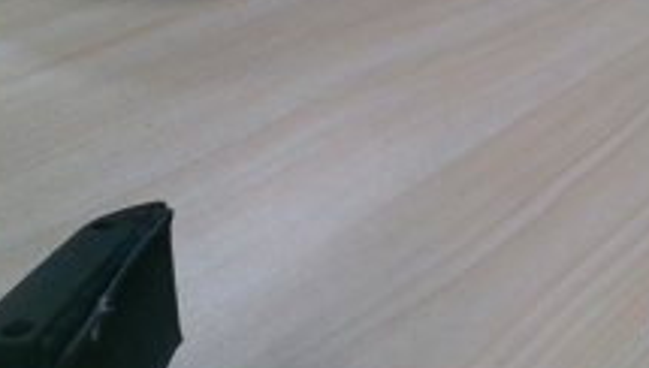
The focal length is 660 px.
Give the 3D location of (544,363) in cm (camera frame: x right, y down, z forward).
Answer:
(5.6, 4.6, 16.4)

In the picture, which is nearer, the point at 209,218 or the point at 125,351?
the point at 125,351

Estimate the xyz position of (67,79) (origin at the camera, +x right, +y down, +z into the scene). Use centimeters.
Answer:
(-6.9, -2.8, 18.0)

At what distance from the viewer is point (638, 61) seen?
0.235 meters

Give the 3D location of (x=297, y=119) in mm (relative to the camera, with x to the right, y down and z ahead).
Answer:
(-7, -18, 188)

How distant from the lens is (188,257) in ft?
0.524

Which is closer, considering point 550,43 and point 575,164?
point 575,164

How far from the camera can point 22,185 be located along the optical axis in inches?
6.33

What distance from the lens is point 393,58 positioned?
20.9 centimetres

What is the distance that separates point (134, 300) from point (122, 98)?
0.108 meters

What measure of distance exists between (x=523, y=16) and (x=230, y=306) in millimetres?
151

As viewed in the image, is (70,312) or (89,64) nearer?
(70,312)

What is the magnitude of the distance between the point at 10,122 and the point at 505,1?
16.8 centimetres

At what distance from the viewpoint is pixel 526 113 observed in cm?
20.8

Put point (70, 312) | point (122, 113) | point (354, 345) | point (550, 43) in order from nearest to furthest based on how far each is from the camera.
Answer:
1. point (70, 312)
2. point (354, 345)
3. point (122, 113)
4. point (550, 43)

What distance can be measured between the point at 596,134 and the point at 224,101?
0.119 metres

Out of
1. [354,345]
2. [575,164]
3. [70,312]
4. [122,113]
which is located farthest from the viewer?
[575,164]

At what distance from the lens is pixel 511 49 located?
0.223m

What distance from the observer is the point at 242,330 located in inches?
6.02

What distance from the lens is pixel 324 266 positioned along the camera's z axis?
166 mm

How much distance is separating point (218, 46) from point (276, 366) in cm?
9.7

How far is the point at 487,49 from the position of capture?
221 millimetres
